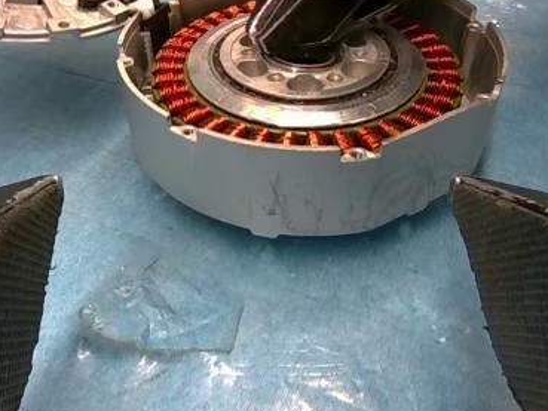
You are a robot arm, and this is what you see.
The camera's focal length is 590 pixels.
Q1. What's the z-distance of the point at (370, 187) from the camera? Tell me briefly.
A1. 12.5 cm.

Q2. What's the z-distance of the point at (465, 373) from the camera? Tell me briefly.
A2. 12.0 cm.

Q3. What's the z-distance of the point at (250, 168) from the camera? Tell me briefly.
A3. 11.9 cm.

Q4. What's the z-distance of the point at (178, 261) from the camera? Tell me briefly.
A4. 13.5 cm.

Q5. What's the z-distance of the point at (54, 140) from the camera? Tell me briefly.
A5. 16.6 cm.

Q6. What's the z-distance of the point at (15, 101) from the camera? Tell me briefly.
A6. 17.9 cm.

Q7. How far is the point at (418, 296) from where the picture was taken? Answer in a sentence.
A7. The camera is 13.2 cm from the point at (418, 296).

